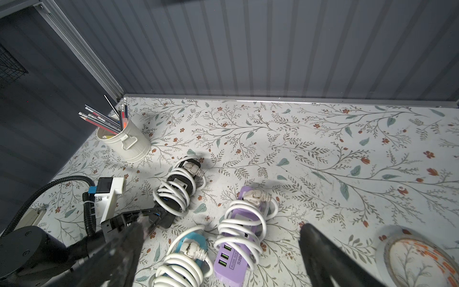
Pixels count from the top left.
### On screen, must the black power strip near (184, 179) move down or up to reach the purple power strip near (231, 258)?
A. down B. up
A

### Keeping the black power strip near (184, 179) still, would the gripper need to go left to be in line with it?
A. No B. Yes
B

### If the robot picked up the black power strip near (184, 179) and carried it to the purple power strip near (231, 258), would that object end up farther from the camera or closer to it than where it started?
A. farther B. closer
B

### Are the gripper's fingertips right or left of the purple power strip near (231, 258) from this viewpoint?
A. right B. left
B

